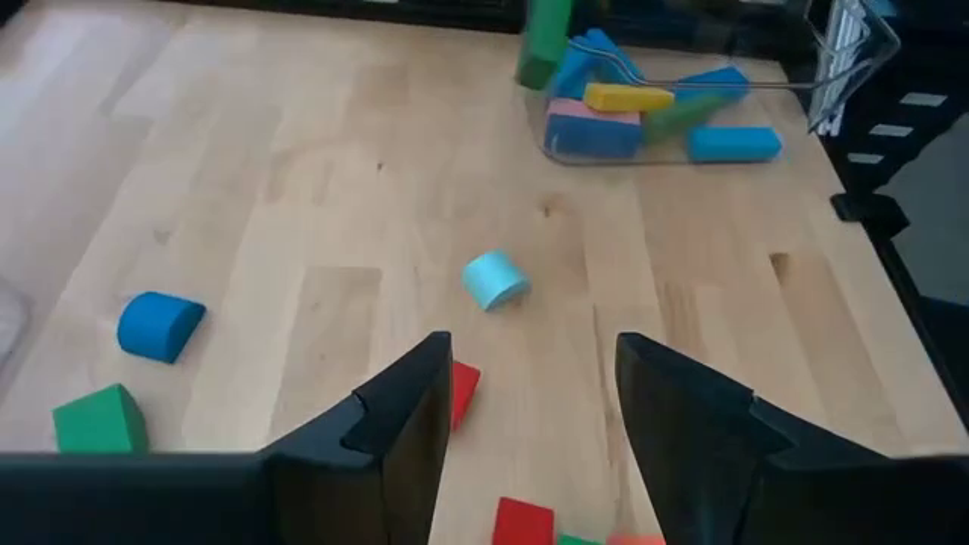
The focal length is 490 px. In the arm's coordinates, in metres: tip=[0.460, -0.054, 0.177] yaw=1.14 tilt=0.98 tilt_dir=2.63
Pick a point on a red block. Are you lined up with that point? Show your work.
Red block: at (526, 521)
Spot straight below the gripper: (470, 515)
Offset right in the picture ≈ 0.026 m
Offset up in the picture ≈ -0.004 m
Picture right, in the arm's axes = (cos(yaw), sin(yaw)) = (cos(1.14), sin(1.14)) = (0.418, 0.909)
Picture up, in the arm's axes = (-sin(yaw), cos(yaw)) = (-0.909, 0.418)
Move = offset right × picture right + offset up × picture up = 0.026 × (0.418, 0.909) + (-0.004) × (-0.909, 0.418) = (0.015, 0.022) m
Target = tip + move = (0.460, -0.054) + (0.015, 0.022) = (0.475, -0.032) m
Distance to move = √(0.015² + 0.022²) = 0.027 m
Lined up (within 0.02 m)? 0.027 ≥ 0.02, so no
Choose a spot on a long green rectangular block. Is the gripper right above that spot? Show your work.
Long green rectangular block: at (539, 65)
Spot straight below the gripper: (470, 515)
Offset right in the picture ≈ 0.013 m
Offset up in the picture ≈ 0.141 m
Picture right, in the arm's axes = (cos(yaw), sin(yaw)) = (cos(1.14), sin(1.14)) = (0.418, 0.909)
Picture up, in the arm's axes = (-sin(yaw), cos(yaw)) = (-0.909, 0.418)
Move = offset right × picture right + offset up × picture up = 0.013 × (0.418, 0.909) + 0.141 × (-0.909, 0.418) = (-0.123, 0.071) m
Target = tip + move = (0.460, -0.054) + (-0.123, 0.071) = (0.337, 0.017) m
Distance to move = √((-0.123)² + 0.071²) = 0.142 m
Lined up (within 0.02 m)? 0.142 ≥ 0.02, so no
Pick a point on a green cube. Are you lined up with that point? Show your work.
Green cube: at (99, 423)
Spot straight below the gripper: (470, 515)
Offset right in the picture ≈ -0.185 m
Offset up in the picture ≈ 0.034 m
Picture right, in the arm's axes = (cos(yaw), sin(yaw)) = (cos(1.14), sin(1.14)) = (0.418, 0.909)
Picture up, in the arm's axes = (-sin(yaw), cos(yaw)) = (-0.909, 0.418)
Move = offset right × picture right + offset up × picture up = -0.185 × (0.418, 0.909) + 0.034 × (-0.909, 0.418) = (-0.108, -0.154) m
Target = tip + move = (0.460, -0.054) + (-0.108, -0.154) = (0.352, -0.208) m
Distance to move = √((-0.108)² + (-0.154)²) = 0.188 m
Lined up (within 0.02 m)? 0.188 ≥ 0.02, so no
